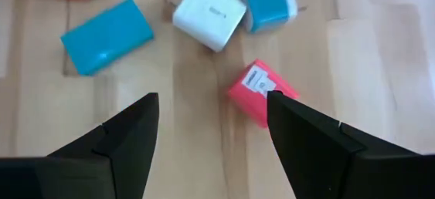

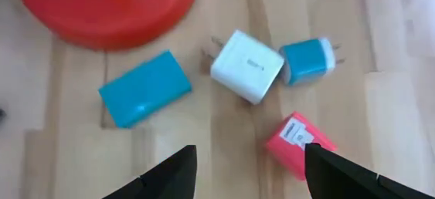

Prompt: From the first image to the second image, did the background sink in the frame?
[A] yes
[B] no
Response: [A] yes

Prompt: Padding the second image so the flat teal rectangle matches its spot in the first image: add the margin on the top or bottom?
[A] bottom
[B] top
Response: [A] bottom

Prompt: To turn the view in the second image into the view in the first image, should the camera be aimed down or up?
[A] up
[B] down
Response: [B] down

